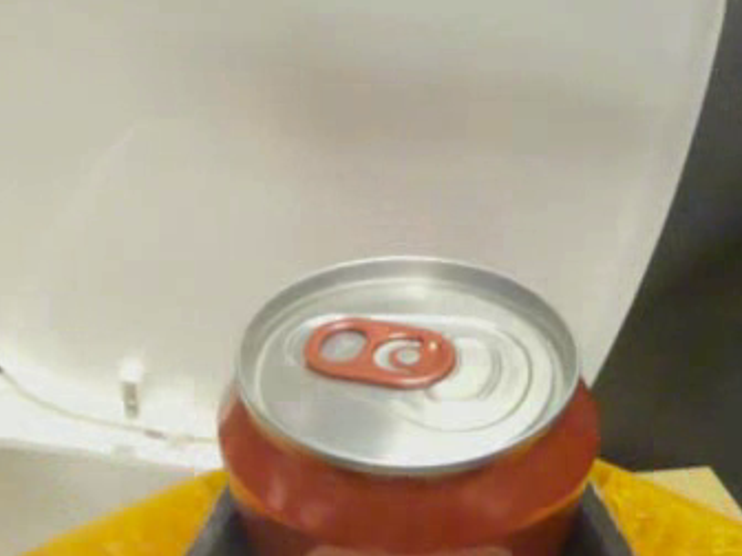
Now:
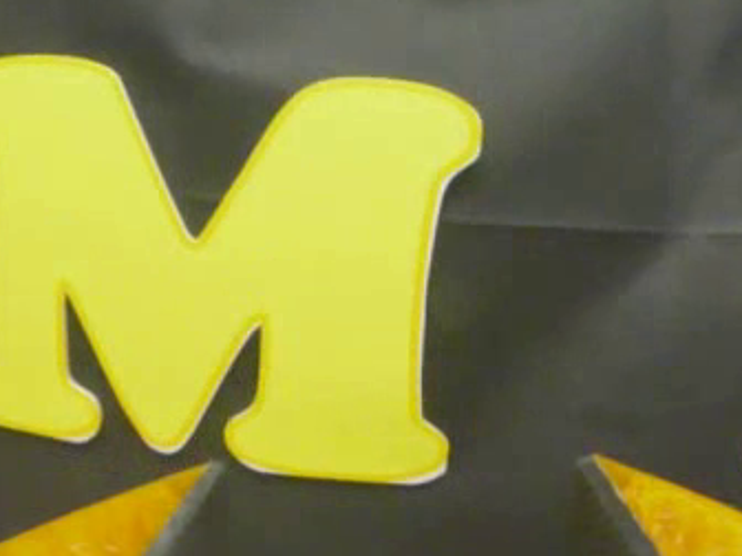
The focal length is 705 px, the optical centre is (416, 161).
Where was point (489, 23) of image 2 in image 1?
out of view
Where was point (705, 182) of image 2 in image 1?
out of view
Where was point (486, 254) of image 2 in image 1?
out of view
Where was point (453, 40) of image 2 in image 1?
out of view
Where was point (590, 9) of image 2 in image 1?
out of view
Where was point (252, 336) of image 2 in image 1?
out of view
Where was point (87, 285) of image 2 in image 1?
out of view
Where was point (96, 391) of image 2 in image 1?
out of view
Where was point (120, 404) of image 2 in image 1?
out of view
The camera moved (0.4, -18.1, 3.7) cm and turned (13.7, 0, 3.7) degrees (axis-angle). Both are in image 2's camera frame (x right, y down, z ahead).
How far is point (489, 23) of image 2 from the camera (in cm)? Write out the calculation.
Same point in image 1: out of view, so can't triangulate
Depth ~ 44.5 cm
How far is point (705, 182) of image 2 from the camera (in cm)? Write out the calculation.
Same point in image 1: out of view, so can't triangulate
Depth ~ 44.0 cm
